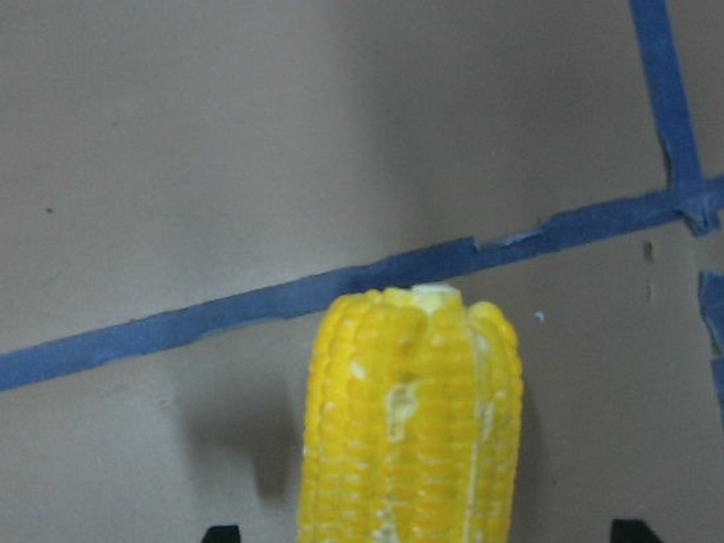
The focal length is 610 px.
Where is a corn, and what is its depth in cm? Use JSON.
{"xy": [415, 402], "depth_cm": 13.3}
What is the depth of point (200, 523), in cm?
17.7
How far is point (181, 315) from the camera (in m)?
0.171
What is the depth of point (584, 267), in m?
0.174
